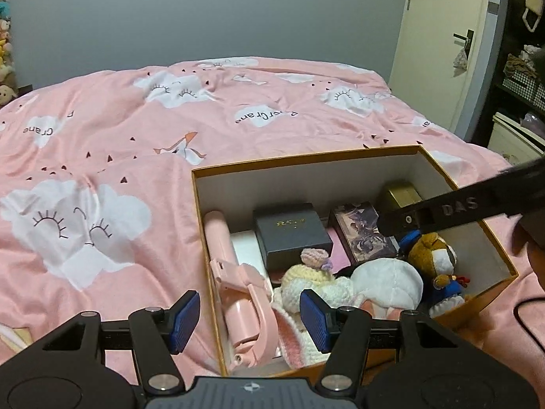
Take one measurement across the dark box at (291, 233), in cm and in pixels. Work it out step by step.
True size ≈ 7.6 cm
Endpoints: (259, 243), (323, 225)
Apparent size = √((323 − 259)² + (243 − 225)²) = 66 px
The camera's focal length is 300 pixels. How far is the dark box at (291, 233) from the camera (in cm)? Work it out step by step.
Distance from the camera = focal length × true size / apparent size = 300 × 7.6 / 66 = 34.5 cm
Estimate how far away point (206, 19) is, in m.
1.638
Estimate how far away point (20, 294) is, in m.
0.245
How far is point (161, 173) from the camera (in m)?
0.420
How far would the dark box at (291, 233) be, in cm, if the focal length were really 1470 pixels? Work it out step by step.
Distance from the camera = focal length × true size / apparent size = 1470 × 7.6 / 66 = 169.3 cm
